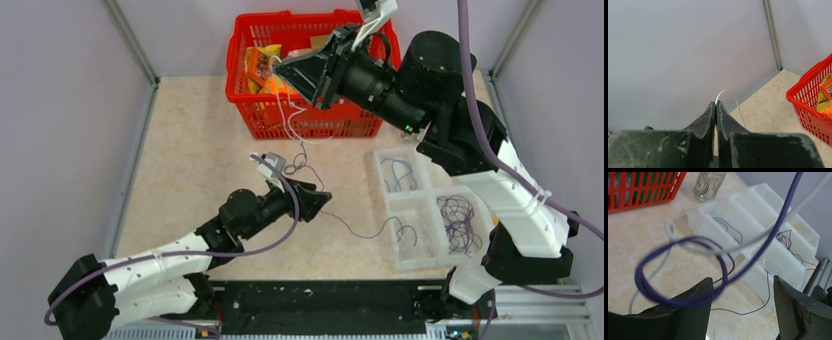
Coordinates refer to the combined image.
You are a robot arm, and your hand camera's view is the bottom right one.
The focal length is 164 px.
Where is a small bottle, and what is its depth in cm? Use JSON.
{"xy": [710, 175], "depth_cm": 42.2}
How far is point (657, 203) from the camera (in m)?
0.385
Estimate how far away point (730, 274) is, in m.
0.399
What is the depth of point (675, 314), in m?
0.071
